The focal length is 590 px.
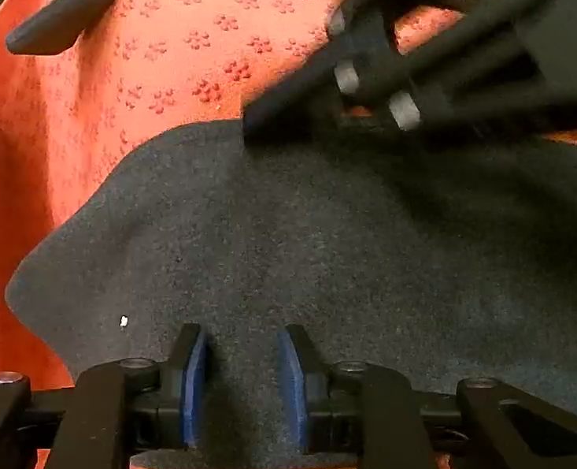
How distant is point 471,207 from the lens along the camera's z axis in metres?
0.208

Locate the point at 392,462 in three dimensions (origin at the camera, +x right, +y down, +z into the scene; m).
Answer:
(0.014, 0.031, 0.075)

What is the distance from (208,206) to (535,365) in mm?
125

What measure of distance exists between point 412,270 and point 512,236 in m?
0.046

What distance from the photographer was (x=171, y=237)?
0.609 ft

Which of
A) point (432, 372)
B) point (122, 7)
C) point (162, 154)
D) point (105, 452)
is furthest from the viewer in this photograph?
point (122, 7)

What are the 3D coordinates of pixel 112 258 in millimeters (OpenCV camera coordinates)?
(-62, 9, 201)

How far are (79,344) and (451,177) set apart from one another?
0.154 metres

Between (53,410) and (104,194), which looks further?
(104,194)

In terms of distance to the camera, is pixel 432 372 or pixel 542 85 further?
pixel 432 372

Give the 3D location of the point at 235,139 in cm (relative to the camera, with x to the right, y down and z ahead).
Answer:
(-1.8, -3.3, 20.3)

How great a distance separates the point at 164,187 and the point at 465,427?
0.133 meters

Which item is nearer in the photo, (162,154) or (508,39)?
(508,39)

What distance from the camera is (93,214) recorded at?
20.6cm

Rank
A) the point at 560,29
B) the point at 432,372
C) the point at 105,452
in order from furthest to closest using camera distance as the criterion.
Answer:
the point at 432,372
the point at 560,29
the point at 105,452

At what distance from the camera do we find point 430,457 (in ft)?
0.254

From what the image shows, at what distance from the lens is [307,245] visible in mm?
186

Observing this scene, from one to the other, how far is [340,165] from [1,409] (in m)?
0.146

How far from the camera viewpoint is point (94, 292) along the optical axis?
0.209 metres

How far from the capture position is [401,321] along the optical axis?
0.598 ft

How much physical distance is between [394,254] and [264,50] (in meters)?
0.108

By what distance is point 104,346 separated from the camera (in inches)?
7.73

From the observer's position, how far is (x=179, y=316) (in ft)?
0.567
